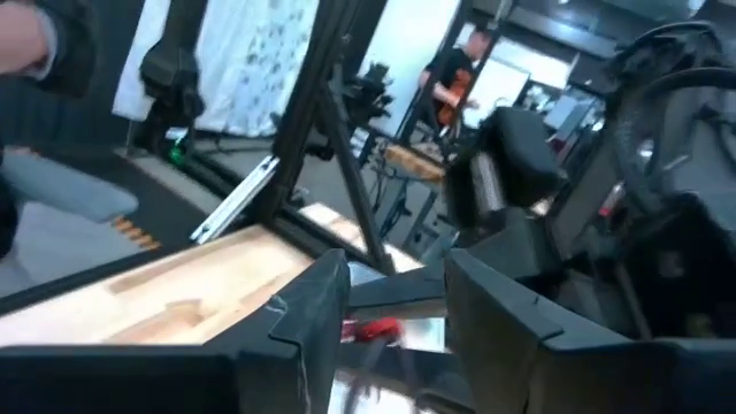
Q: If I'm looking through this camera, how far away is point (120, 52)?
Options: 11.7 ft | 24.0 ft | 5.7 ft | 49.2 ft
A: 5.7 ft
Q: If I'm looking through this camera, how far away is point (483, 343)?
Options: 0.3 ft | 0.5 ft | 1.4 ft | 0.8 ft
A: 0.3 ft
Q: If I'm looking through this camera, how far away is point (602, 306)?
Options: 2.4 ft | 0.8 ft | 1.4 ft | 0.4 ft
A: 0.4 ft
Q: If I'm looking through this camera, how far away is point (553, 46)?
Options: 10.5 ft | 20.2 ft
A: 10.5 ft
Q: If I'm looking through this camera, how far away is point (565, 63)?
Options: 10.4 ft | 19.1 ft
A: 10.4 ft
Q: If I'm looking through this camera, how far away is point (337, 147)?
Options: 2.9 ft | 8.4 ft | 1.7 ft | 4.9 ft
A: 1.7 ft
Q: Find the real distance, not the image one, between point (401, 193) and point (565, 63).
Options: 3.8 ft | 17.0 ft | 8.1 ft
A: 8.1 ft
